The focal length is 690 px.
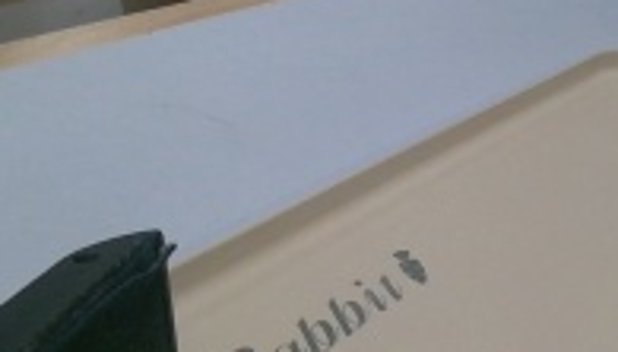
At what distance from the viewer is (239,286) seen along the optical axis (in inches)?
9.50

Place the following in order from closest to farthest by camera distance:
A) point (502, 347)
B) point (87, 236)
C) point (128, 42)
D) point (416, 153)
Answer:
point (502, 347), point (87, 236), point (416, 153), point (128, 42)

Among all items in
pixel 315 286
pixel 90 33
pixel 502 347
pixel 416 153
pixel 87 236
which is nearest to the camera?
pixel 502 347

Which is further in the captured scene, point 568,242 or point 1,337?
point 568,242

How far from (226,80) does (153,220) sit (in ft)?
0.442

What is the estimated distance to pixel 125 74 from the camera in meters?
0.403

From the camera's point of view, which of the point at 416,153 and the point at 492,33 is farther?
the point at 492,33

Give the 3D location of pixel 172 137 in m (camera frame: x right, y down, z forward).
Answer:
(-0.062, -0.017, 0.341)

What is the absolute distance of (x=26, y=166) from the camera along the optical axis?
0.321m

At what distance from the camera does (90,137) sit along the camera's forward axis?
342 mm

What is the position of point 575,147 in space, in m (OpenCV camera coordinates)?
(0.129, -0.014, 0.320)

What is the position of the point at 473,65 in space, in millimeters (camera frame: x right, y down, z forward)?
(101, -68, 413)

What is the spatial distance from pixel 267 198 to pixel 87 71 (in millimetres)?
169

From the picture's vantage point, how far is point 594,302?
0.227 metres

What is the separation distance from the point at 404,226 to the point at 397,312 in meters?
0.049

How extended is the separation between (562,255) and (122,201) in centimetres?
17.8

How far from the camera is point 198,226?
27.8cm

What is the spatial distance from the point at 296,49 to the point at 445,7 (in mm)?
135

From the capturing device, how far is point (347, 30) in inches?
18.33

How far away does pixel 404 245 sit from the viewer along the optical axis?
258 millimetres

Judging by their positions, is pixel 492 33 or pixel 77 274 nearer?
pixel 77 274

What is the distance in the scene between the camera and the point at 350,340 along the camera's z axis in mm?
217

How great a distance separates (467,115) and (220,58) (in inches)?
6.49
